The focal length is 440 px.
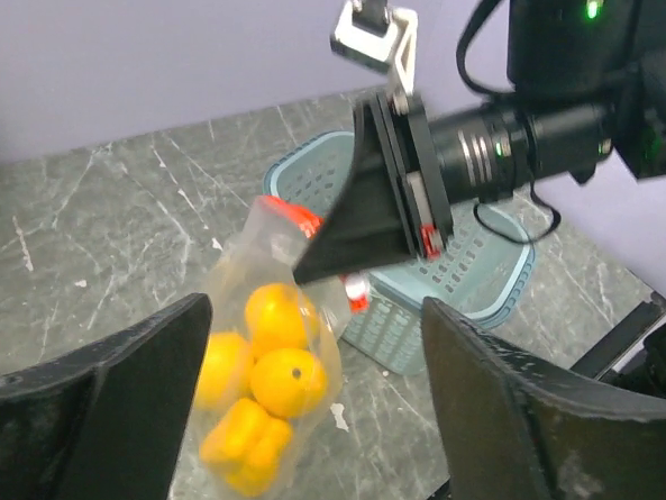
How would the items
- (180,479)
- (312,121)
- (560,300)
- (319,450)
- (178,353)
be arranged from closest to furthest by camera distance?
1. (178,353)
2. (180,479)
3. (319,450)
4. (560,300)
5. (312,121)

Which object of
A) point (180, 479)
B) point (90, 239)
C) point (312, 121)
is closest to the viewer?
point (180, 479)

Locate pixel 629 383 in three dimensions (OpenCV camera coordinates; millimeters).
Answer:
(389, 175, 569)

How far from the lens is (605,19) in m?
0.20

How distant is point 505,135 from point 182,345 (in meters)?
0.21

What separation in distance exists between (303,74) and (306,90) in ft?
0.13

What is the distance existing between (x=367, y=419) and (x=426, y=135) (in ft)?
1.21

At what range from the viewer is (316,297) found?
0.31 meters

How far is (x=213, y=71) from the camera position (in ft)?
2.50

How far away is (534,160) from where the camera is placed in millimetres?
250

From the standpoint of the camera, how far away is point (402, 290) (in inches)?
16.52

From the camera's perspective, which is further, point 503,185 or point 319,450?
point 319,450

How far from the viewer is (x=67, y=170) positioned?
67.0 centimetres

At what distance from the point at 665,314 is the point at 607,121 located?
2.117 ft

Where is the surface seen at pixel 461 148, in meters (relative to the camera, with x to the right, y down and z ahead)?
(0.072, -0.057, 0.248)

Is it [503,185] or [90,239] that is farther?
[90,239]

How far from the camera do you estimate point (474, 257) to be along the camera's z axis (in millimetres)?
571

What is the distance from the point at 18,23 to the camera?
1.811 feet

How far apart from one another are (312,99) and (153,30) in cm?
36.4

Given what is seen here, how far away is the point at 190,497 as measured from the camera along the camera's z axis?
0.42 m

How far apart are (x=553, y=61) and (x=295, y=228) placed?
177 mm

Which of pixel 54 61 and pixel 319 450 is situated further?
pixel 54 61

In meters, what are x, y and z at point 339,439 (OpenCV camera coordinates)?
(0.007, 0.209, 0.482)
